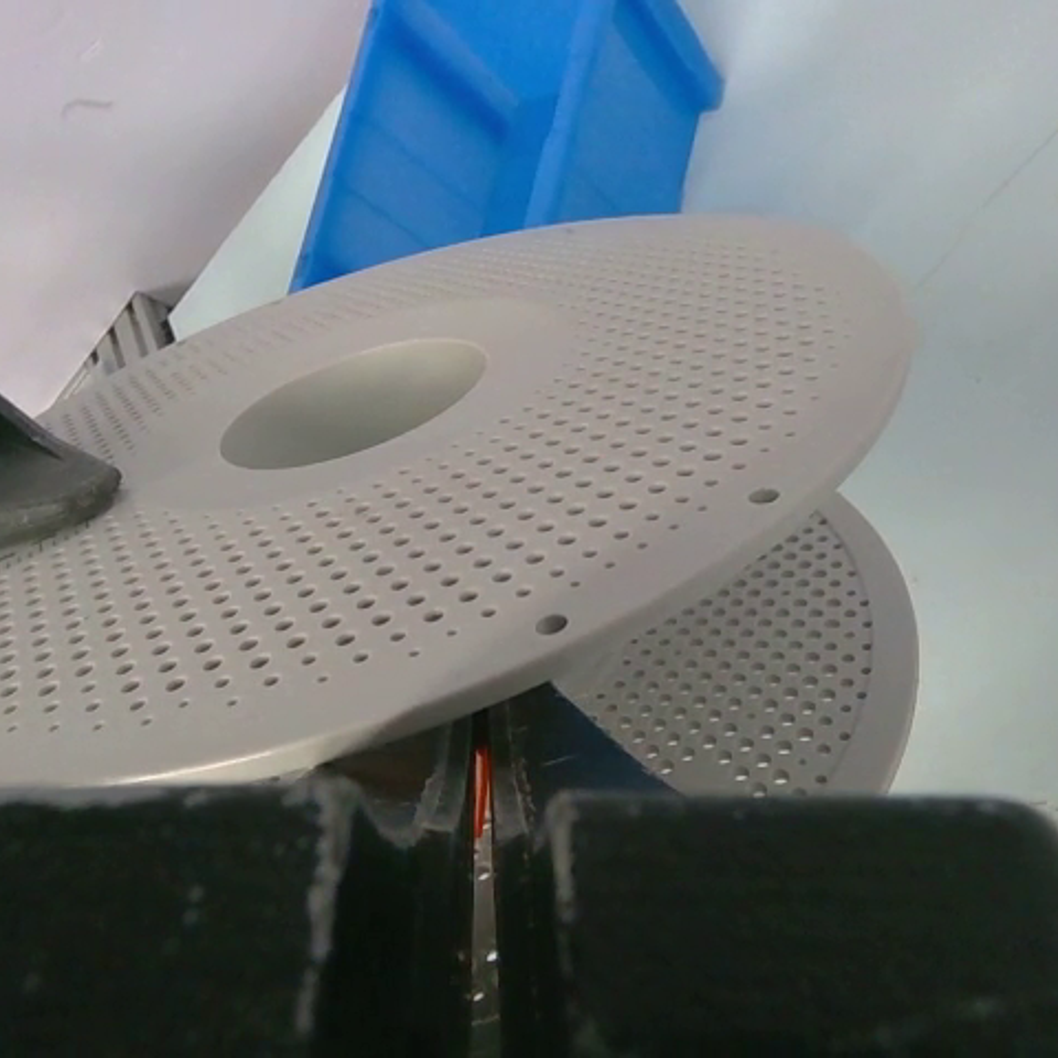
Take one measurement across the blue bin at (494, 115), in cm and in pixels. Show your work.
Physical span ≈ 19.0 cm
Edges: (331, 146), (713, 66)
Apparent span = √((713 − 331)² + (146 − 66)²) = 390 px
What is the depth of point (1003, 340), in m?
0.331
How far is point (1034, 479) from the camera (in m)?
0.314
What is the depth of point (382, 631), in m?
0.099
